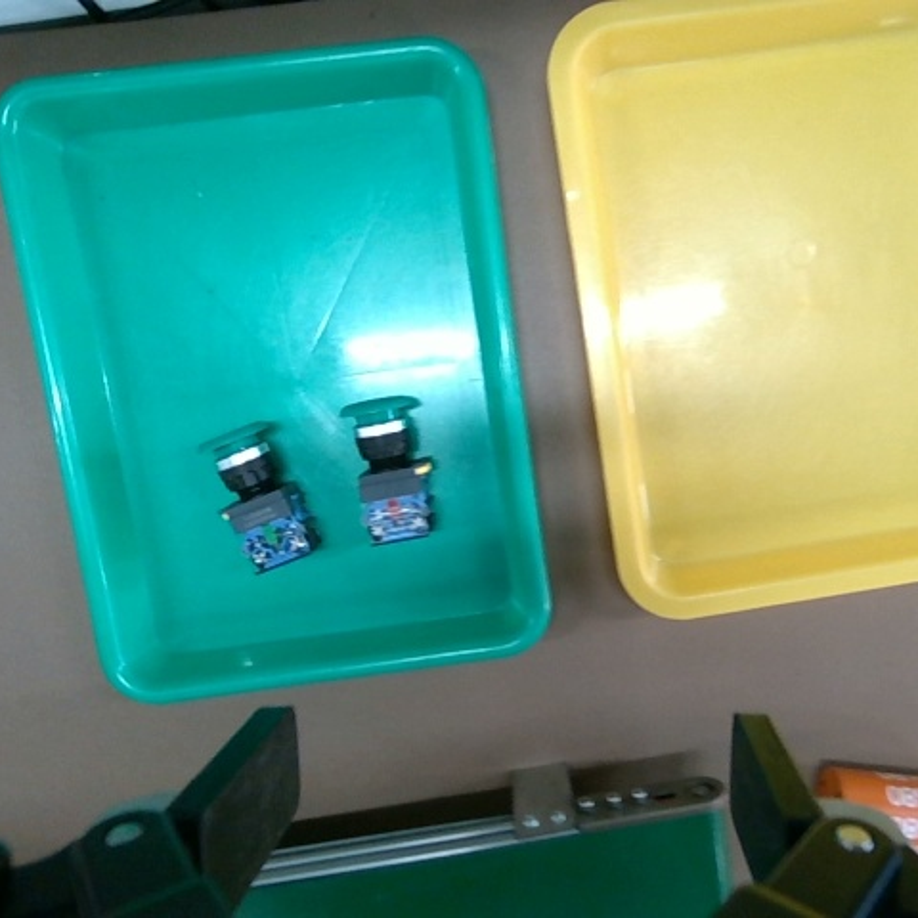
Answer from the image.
<question>Test item: indicate whether the green tray at <257, 238> is located left or right of the gripper.</question>
<answer>left</answer>
<question>What is the forward (approach-axis) distance from the jaw tips to the green tray at <257, 238>?</question>
<answer>26.7 centimetres</answer>
<question>Work out where to send the fingers, relative to themselves, to reach the yellow tray at <806, 182>.</question>
<answer>right: 14.8 centimetres, up: 18.8 centimetres, forward: 27.9 centimetres</answer>
<question>on the wrist cam picture how far up or down is the green tray at <257, 238> from where the fingers aim</question>
<answer>up: 15.5 centimetres</answer>
